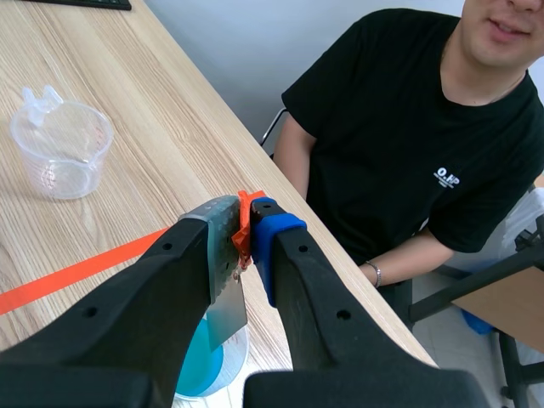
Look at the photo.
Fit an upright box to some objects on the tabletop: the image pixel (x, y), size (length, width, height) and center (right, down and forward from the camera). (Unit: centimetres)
1. clear plastic cup: [64, 146], [10.0, 9.0, 8.6], [-24.1, -6.3, 39.1] cm

